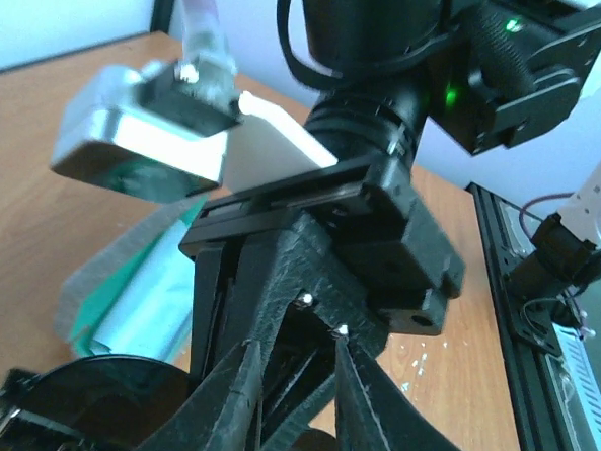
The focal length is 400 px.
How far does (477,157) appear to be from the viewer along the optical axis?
80.5cm

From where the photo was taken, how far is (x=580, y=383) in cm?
48.8

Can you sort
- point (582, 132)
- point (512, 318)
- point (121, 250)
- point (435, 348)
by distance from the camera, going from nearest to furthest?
point (121, 250) < point (435, 348) < point (512, 318) < point (582, 132)

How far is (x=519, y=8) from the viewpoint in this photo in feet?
0.651

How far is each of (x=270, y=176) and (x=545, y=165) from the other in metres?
0.808

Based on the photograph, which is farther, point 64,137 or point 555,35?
point 555,35

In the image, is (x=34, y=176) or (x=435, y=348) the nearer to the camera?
(x=34, y=176)

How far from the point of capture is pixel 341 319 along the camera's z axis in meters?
0.140

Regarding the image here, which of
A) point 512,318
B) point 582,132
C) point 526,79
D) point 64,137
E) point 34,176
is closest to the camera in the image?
point 64,137

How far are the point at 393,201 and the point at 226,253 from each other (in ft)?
0.206

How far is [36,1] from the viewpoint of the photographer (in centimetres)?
52.6

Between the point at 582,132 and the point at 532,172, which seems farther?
the point at 532,172

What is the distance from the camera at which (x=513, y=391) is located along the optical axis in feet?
1.432

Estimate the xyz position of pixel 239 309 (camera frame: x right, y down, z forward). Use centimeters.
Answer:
(-1.9, 2.6, 12.4)

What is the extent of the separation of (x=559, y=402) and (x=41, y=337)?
0.520 metres

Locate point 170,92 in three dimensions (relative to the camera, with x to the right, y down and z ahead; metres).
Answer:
(-0.034, -0.035, 0.102)

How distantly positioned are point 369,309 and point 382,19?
0.108 m

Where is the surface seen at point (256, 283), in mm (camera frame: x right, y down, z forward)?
(-14, 18, 123)

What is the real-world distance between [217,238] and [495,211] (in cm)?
74.8

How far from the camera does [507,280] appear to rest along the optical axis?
1.908 feet

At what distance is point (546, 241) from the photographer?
0.518 m

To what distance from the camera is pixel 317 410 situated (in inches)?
5.46

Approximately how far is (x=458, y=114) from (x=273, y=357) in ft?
0.483
